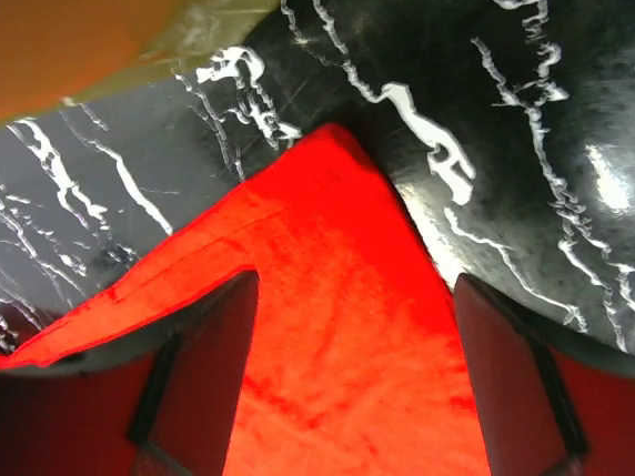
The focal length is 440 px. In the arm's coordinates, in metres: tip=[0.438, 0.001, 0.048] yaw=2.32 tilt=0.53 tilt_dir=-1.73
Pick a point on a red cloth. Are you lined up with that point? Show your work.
Red cloth: pixel (358, 387)
Spot straight below the gripper: (381, 225)
Error right in the picture ~ -0.011 m
Error up in the picture ~ -0.100 m
Picture right, in the arm's axes = (cos(yaw), sin(yaw)) = (cos(2.32), sin(2.32)) = (-0.681, 0.732)
Picture up, in the arm's axes = (-sin(yaw), cos(yaw)) = (-0.732, -0.681)
Move = error right * picture right + error up * picture up = -0.011 * (-0.681, 0.732) + (-0.100) * (-0.732, -0.681) = (0.081, 0.060) m
Goal = tip + move = (0.438, 0.001) + (0.081, 0.060) = (0.519, 0.061) m
Distance to move = sqrt(0.081**2 + 0.060**2) = 0.101 m
Lined up (within 0.02 m)? 0.101 >= 0.02, so no
